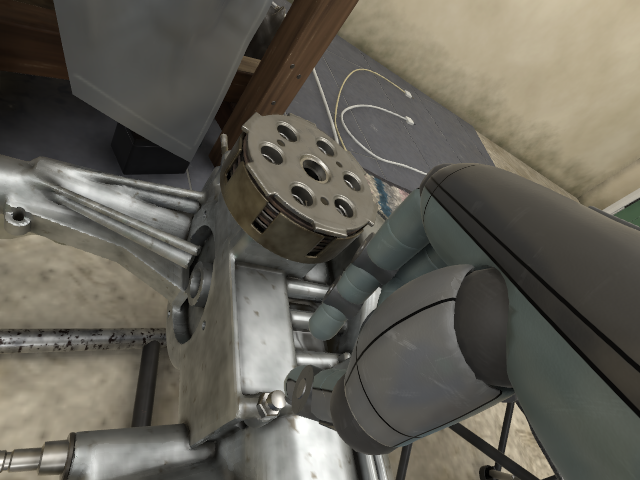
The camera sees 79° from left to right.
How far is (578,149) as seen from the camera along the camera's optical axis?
2.422 meters

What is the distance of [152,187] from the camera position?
14.12 inches

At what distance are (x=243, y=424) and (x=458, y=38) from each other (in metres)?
1.989

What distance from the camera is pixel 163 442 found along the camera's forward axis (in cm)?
25.7

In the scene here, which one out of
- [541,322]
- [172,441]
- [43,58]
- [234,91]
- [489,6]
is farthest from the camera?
[489,6]

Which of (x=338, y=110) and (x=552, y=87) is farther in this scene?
(x=552, y=87)

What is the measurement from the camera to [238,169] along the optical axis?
0.822 feet

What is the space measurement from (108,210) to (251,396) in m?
0.204

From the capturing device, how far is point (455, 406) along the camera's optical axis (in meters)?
0.089

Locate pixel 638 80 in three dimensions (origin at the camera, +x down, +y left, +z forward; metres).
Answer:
(-0.849, -1.696, 2.070)

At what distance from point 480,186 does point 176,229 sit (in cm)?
32.8

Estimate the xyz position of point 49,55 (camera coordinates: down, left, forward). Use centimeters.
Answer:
(-24.0, 35.1, 50.5)

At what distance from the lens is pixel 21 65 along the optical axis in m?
0.498

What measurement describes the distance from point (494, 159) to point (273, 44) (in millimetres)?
1801

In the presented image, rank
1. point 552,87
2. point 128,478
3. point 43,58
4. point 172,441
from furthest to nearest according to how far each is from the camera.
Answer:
point 552,87 → point 43,58 → point 172,441 → point 128,478

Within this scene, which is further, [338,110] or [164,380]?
[338,110]

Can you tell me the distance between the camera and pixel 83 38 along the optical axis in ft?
1.329

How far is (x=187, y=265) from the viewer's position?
336 millimetres

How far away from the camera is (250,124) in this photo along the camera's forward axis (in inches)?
10.39

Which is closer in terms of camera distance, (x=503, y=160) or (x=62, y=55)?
(x=62, y=55)

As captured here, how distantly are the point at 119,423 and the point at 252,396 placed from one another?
32.1 cm

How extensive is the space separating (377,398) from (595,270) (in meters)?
0.059

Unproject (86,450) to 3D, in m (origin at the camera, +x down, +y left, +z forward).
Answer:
(0.126, 0.140, 0.233)
